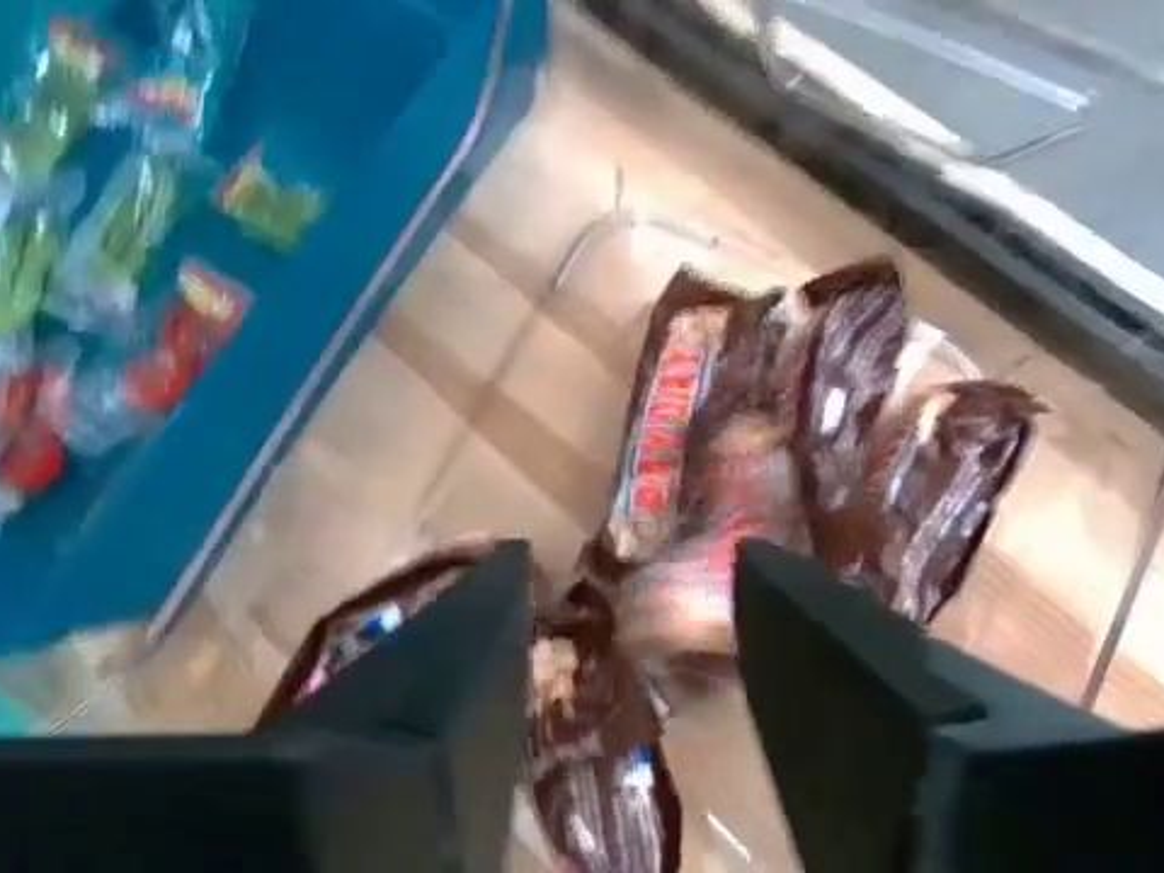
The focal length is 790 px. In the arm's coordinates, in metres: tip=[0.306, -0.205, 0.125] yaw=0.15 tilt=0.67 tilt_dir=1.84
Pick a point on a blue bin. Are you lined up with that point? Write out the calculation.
Blue bin: at (44, 243)
Where the gripper would land if lowered straight down: (642, 622)
Offset right in the image ≈ -0.199 m
Offset up in the image ≈ 0.124 m
Image right, in the arm's axes = (cos(yaw), sin(yaw)) = (cos(0.15), sin(0.15)) = (0.989, 0.149)
Image up, in the arm's axes = (-sin(yaw), cos(yaw)) = (-0.149, 0.989)
Move = offset right × image right + offset up × image up = -0.199 × (0.989, 0.149) + 0.124 × (-0.149, 0.989) = (-0.215, 0.093) m
New position = tip + move = (0.306, -0.205) + (-0.215, 0.093) = (0.091, -0.112) m
Distance to move = √((-0.215)² + 0.093²) = 0.234 m
Lined up (within 0.02 m)? 0.234 ≥ 0.02, so no
